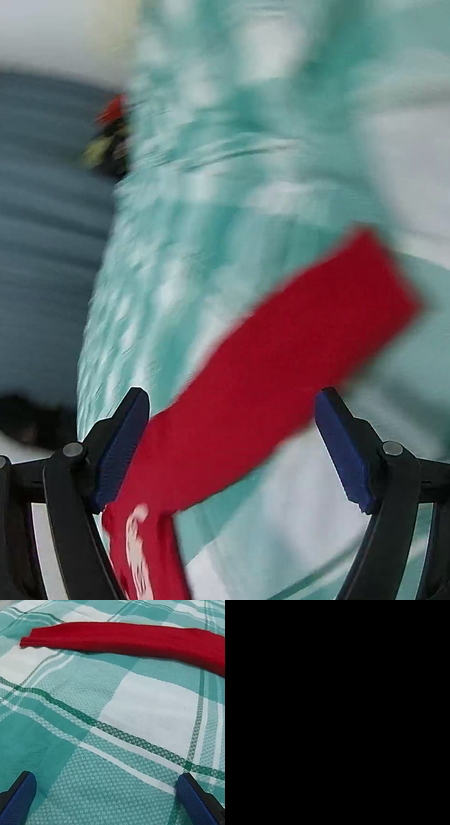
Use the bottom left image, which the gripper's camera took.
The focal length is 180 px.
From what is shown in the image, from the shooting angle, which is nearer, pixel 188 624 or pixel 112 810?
pixel 112 810

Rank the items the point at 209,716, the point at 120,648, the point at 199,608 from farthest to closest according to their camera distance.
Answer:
the point at 199,608
the point at 120,648
the point at 209,716

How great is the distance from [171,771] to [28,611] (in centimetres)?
37.9

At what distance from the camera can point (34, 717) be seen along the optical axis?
5.00 inches

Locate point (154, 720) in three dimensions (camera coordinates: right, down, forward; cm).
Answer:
(3.2, 0.6, 13.5)

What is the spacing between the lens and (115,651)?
0.205 m

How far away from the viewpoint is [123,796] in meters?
0.093

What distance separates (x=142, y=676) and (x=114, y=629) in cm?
10.8

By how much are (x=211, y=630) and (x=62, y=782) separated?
13.72 inches

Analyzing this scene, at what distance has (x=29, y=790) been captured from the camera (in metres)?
0.083

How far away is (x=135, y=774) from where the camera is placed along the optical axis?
10.4 centimetres

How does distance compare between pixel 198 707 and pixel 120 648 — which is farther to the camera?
pixel 120 648

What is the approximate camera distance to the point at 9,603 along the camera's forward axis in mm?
1296

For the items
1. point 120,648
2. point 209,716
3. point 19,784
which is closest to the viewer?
point 19,784

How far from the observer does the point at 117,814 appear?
85 mm

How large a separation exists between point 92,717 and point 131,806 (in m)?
0.072

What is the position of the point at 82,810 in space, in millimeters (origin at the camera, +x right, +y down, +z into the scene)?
(-16, 53, 85)

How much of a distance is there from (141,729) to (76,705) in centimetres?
5.6

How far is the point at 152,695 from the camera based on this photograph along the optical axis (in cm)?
15.6

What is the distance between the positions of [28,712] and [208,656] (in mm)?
210

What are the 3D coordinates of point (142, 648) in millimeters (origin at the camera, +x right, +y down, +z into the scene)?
(37, -76, 201)

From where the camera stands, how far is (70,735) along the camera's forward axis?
0.389ft

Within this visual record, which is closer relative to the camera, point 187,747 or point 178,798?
point 178,798
